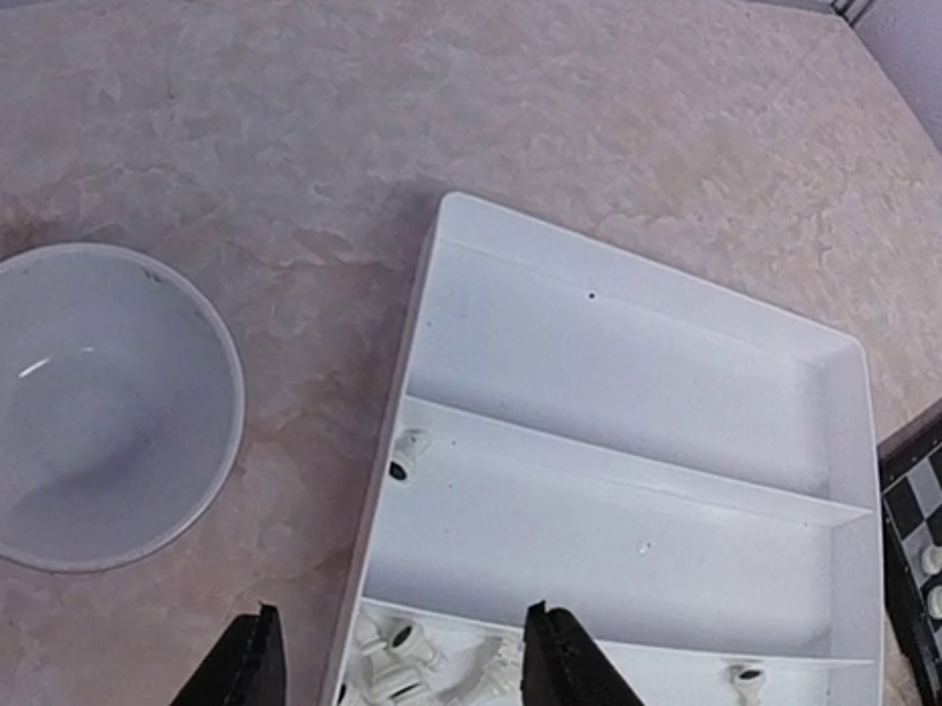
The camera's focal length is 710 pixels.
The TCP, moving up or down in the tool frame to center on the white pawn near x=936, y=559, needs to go 18.9cm down.
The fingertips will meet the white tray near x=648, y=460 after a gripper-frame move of 11.3cm to the right, 11.3cm down and 17.2cm forward.
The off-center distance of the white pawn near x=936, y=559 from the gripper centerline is 31.4cm to the right.
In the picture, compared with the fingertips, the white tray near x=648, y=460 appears higher.
